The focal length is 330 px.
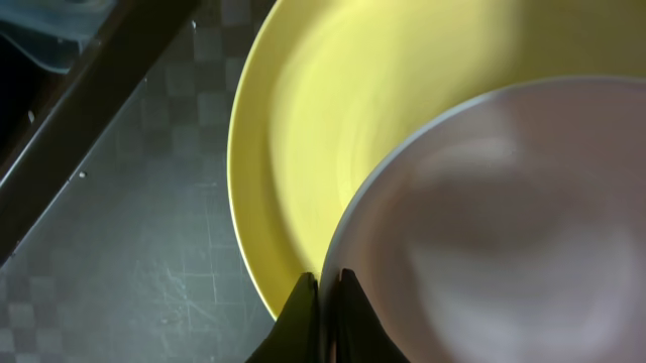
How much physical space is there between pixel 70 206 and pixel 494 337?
0.584 ft

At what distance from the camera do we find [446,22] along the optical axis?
0.384 ft

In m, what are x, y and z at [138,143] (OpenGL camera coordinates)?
(-0.075, 0.015, -0.134)

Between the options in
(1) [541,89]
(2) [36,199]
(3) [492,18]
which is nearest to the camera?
(1) [541,89]

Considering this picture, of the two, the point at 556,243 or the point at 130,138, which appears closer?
the point at 556,243

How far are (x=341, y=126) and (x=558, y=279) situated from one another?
0.095 metres

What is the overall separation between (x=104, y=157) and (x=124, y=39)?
4.9 cm

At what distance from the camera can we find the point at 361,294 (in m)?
0.076

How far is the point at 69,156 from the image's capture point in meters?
0.136

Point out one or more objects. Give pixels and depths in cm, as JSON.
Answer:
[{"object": "pale blue bowl", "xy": [505, 222], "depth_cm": 11.3}]

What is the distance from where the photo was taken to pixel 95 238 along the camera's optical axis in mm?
141

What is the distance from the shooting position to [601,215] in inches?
4.25

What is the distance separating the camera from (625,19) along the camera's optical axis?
11.1cm

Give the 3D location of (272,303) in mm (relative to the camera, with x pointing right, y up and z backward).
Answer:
(-17, -45, -119)

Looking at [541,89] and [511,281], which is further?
[511,281]

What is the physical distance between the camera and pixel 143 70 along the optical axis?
13.0cm

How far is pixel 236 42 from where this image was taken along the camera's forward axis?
0.415ft

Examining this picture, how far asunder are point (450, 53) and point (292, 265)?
9.9cm
